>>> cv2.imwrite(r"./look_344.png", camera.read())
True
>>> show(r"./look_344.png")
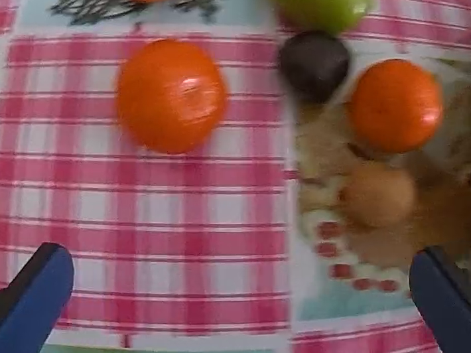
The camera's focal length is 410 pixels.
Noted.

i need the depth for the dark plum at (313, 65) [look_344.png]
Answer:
6.1 in
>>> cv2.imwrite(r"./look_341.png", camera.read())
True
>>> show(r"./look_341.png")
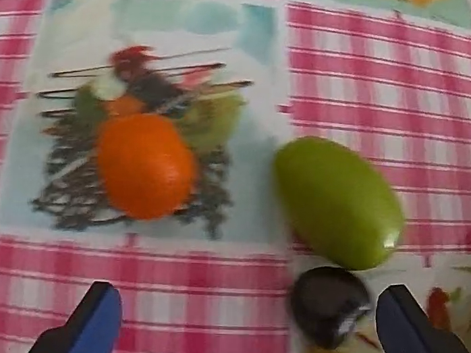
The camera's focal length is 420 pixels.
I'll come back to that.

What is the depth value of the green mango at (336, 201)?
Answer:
5.5 in
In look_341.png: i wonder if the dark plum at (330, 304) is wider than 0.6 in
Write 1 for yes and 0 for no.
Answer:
1
